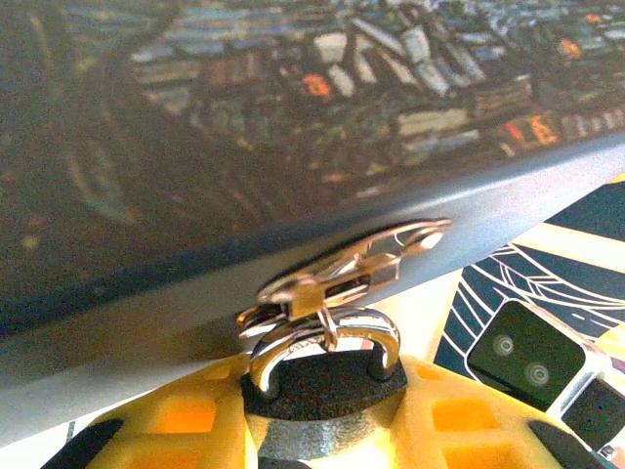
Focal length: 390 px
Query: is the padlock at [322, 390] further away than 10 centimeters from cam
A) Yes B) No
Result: B
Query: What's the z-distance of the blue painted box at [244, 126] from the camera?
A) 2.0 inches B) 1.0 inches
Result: A
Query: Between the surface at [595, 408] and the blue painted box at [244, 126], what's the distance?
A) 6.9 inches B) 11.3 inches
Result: A
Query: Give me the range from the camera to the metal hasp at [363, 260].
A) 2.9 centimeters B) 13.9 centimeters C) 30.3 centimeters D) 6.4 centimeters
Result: D
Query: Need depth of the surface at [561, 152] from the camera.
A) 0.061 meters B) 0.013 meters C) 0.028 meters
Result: A
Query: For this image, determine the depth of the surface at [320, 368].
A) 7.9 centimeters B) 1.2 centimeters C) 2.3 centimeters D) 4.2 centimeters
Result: A
